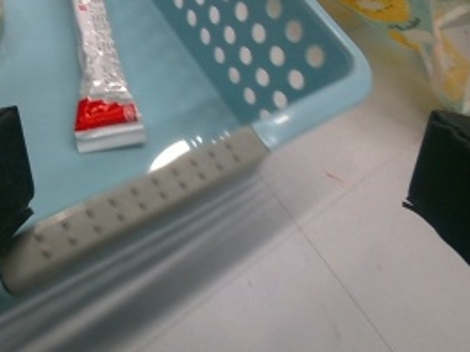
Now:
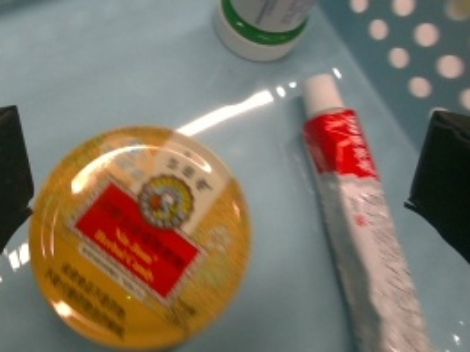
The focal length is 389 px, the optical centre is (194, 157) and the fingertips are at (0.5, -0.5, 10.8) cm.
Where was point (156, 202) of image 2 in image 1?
out of view
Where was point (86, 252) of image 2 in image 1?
out of view
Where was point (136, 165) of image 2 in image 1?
out of view
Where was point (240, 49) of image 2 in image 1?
out of view
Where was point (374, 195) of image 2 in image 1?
out of view
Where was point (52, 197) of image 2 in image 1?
out of view
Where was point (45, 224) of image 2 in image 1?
out of view
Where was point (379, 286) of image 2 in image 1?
[89, 40]
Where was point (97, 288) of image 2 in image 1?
out of view
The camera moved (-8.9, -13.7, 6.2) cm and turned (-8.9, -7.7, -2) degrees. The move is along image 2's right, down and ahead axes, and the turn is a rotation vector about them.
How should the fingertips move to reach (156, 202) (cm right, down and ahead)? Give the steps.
Same point in image 1: out of view, so can't triangulate
Estimated depth: about 12.6 cm
Right of the camera = (x - centre x) * depth / focal length = (156 - 194) * 12.6 / 389 = -1.2 cm
Down from the camera = (y - centre y) * depth / focal length = (202 - 157) * 12.6 / 389 = 1.5 cm
From the fingertips = (right, down, depth) - fingertips = (-1.2, 1.5, 12.6) - (0.5, -0.5, 10.8) = (-1.7, 2.0, 1.8) cm
Would the fingertips close on that exact spot? no
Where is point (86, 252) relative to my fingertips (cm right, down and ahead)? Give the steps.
Same point in image 1: out of view, so can't triangulate
Estimated depth: about 11.8 cm
Right of the camera = (x - centre x) * depth / focal length = (86 - 194) * 11.8 / 389 = -3.3 cm
Down from the camera = (y - centre y) * depth / focal length = (252 - 157) * 11.8 / 389 = 2.9 cm
From the fingertips = (right, down, depth) - fingertips = (-3.3, 2.9, 11.8) - (0.5, -0.5, 10.8) = (-3.8, 3.4, 1.0) cm
Would the fingertips close on that exact spot? no
